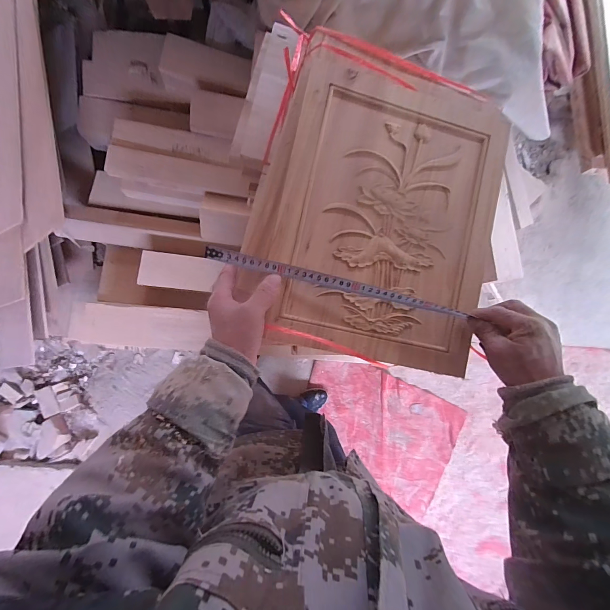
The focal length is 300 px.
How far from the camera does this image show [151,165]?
98.2 cm

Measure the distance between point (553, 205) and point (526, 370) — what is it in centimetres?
163.4

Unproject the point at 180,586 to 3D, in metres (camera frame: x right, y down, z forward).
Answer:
(-0.068, 0.153, 0.165)

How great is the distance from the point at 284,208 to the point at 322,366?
1.049m

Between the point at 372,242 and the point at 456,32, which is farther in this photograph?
the point at 456,32

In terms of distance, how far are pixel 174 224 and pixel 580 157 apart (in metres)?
1.816

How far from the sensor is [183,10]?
2.852 ft

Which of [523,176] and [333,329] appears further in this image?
[523,176]

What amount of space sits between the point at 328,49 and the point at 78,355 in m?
1.374

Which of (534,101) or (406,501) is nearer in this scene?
(534,101)

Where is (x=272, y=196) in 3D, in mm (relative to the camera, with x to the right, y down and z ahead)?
(-44, -149, 420)

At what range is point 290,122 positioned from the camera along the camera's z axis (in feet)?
1.377

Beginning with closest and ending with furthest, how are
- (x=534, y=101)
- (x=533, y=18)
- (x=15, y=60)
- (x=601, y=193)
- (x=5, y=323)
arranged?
(x=533, y=18)
(x=534, y=101)
(x=15, y=60)
(x=5, y=323)
(x=601, y=193)

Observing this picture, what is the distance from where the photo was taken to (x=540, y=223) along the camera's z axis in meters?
1.509

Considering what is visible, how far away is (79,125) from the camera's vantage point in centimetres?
106.3

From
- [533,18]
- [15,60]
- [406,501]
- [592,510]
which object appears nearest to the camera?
[592,510]

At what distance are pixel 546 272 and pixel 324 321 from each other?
1.627 metres

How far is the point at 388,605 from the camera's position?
0.585 feet

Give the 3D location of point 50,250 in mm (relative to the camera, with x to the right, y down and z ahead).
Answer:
(-890, -189, 1067)

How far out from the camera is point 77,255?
1.182 metres

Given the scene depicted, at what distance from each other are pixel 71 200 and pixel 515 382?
138.6 cm

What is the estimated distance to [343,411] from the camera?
4.471 feet

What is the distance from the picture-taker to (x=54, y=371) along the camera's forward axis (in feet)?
4.046
